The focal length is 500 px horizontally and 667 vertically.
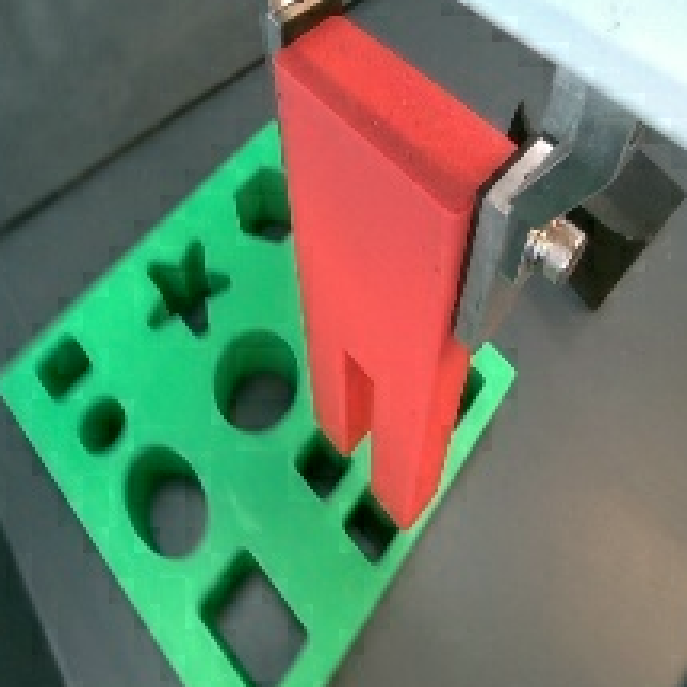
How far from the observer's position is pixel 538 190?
4.00 inches

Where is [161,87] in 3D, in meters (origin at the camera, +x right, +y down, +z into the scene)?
(-0.157, -0.166, 0.429)

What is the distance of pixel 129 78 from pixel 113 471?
25.9 centimetres

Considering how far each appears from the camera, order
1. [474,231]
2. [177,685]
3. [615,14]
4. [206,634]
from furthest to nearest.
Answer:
[177,685]
[206,634]
[474,231]
[615,14]

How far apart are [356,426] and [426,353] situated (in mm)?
97

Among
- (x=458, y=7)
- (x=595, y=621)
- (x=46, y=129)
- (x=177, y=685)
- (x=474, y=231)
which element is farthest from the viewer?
(x=458, y=7)

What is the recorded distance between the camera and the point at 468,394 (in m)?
0.34

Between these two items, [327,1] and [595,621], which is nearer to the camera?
[327,1]

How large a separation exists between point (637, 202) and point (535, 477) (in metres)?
0.21

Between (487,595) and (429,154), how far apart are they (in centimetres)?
26.9

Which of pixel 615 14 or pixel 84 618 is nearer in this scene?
pixel 615 14

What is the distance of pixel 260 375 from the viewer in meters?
0.36

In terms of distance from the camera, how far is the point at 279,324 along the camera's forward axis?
1.071 ft

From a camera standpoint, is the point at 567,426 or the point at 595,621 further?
the point at 567,426

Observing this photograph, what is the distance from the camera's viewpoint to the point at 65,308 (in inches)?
14.81

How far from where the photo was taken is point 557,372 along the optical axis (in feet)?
1.25

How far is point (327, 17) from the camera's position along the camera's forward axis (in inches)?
5.63

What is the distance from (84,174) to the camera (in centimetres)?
41.4

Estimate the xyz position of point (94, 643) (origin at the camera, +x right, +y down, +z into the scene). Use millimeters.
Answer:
(-149, 135, 303)

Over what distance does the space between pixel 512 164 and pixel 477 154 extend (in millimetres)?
11

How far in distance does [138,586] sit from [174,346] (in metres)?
0.11

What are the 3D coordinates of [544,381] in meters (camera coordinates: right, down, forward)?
(0.154, 0.022, 0.379)

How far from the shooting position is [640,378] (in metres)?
0.38
